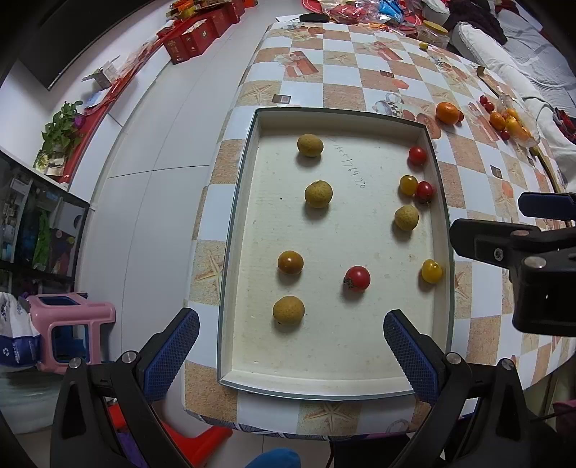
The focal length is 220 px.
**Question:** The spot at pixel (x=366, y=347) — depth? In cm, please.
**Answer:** About 18.5 centimeters from the camera.

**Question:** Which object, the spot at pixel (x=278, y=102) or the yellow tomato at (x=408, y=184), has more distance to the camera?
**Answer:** I think the spot at pixel (x=278, y=102).

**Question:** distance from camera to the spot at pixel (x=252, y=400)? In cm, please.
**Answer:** I'd say 18.1 centimeters.

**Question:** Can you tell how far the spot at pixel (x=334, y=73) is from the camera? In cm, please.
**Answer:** The camera is 27.9 centimeters from the spot at pixel (x=334, y=73).

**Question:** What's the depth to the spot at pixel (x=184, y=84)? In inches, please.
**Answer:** About 43.9 inches.

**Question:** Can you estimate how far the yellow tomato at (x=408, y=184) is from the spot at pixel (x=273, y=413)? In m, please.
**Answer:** 0.274 meters or so.

